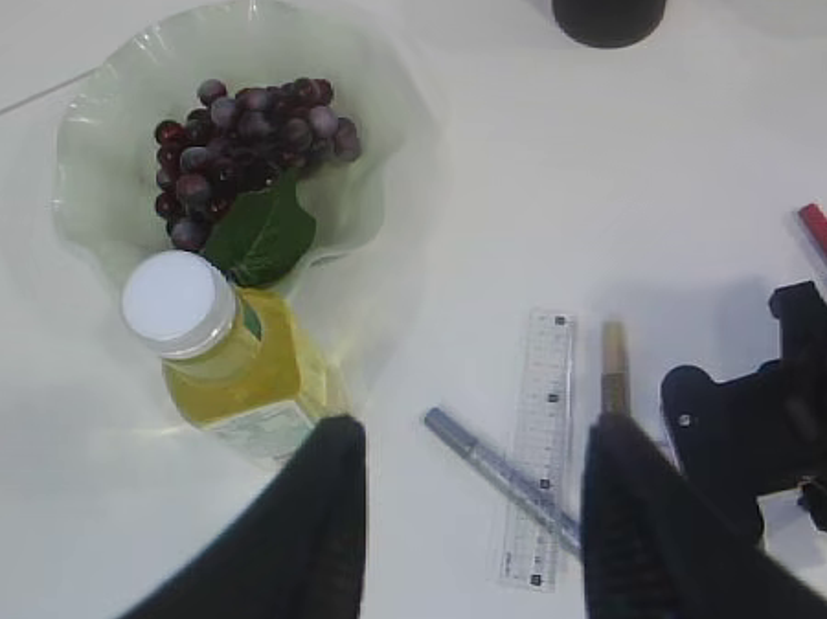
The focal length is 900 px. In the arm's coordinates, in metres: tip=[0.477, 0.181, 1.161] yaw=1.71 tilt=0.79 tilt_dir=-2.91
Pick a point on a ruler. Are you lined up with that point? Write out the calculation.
Ruler: pixel (539, 445)
Spot straight below the gripper: (527, 601)
Error right in the image ≈ 0.008 m
Error up in the image ≈ 0.082 m
Image right, in the arm's axes = (cos(yaw), sin(yaw)) = (cos(1.71), sin(1.71)) = (-0.139, 0.990)
Image up, in the arm's axes = (-sin(yaw), cos(yaw)) = (-0.990, -0.139)
Move = error right × image right + error up × image up = 0.008 × (-0.139, 0.990) + 0.082 × (-0.990, -0.139) = (-0.082, -0.003) m
New position = tip + move = (0.477, 0.181) + (-0.082, -0.003) = (0.395, 0.178) m
Distance to move = √((-0.082)² + (-0.003)²) = 0.082 m
Lined up (within 0.02 m)? 0.082 ≥ 0.02, so no
